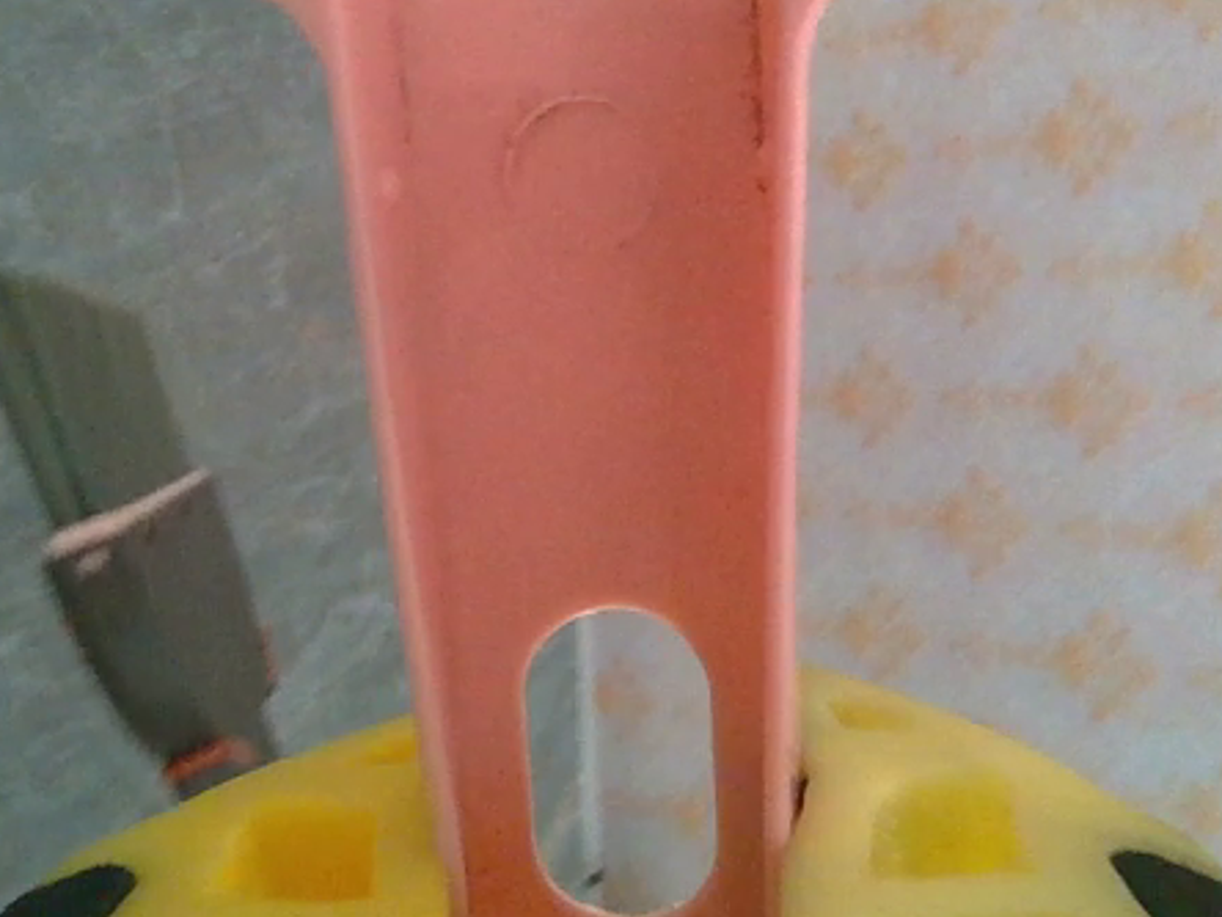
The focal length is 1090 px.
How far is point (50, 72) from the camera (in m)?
0.399
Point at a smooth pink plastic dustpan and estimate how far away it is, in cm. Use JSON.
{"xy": [568, 72], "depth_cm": 6.6}
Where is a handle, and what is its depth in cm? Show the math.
Pixel: (573, 150)
Edges: (383, 472), (792, 419)
Size in the image = sqrt((792 - 383)^2 + (472 - 419)^2) = 412 px
Real size: about 2.6 cm
Depth = focal length * real size / size in the image = 1090 * 2.6 / 412 = 6.9 cm
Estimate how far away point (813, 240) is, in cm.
66.3
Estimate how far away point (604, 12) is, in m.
0.065
